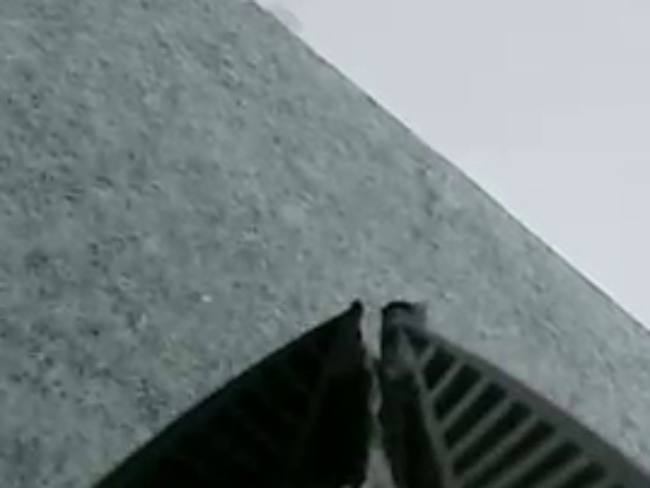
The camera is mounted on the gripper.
[INFO] farther target (the point at <501, 3>, the point at <90, 353>): point at <501, 3>
[INFO] farther target (the point at <61, 317>, the point at <520, 114>): point at <520, 114>
[INFO] the point at <334, 64> observed depth (centimetres): 46
[INFO] the point at <455, 223> observed depth (centimetres): 45
[INFO] the point at <455, 223> ↔ the point at <501, 3> distance (centimetres): 9
